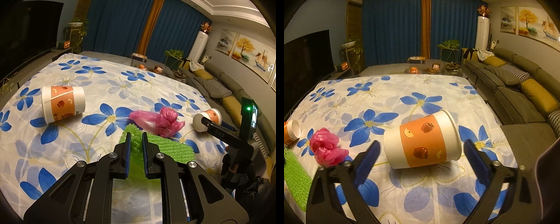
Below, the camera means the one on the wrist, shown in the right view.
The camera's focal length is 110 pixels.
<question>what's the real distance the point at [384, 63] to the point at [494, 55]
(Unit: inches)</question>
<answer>Around 116.6in, point to point.</answer>
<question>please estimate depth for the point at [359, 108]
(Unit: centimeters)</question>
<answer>I'd estimate 22.2cm.</answer>
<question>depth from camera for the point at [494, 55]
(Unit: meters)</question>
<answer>Its depth is about 1.755m.</answer>
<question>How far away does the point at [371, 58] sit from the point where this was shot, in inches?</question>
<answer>102.3in or so.</answer>
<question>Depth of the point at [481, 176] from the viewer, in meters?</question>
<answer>Depth: 0.065m.</answer>
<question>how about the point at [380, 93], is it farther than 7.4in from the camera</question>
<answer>yes</answer>
